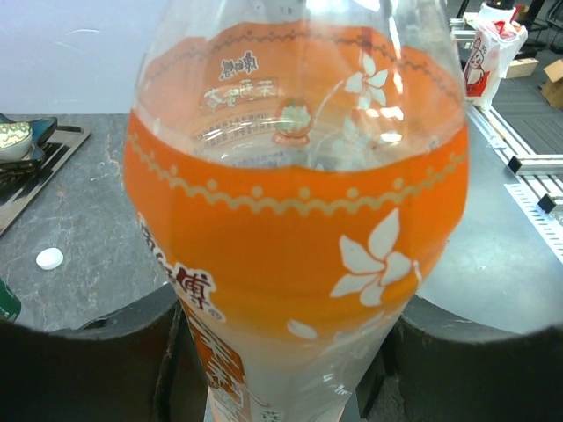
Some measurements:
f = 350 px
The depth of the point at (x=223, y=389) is 3.6in.
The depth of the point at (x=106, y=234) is 21.8in.
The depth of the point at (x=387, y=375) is 3.1in.
